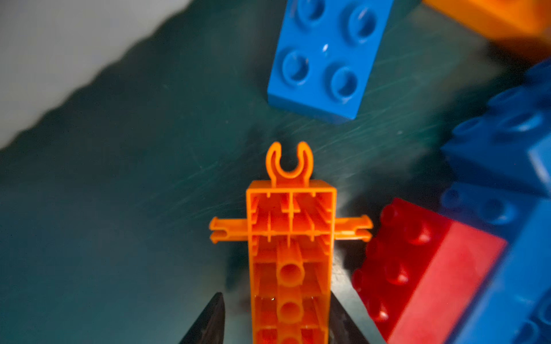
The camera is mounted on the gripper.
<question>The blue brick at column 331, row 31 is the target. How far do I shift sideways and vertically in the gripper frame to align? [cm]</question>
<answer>2.1 centimetres to the right, 10.2 centimetres up.</answer>
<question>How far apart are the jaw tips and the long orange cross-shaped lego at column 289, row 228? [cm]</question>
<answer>4.2 centimetres.</answer>
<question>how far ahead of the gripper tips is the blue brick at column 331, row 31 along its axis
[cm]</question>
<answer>1.6 centimetres.</answer>
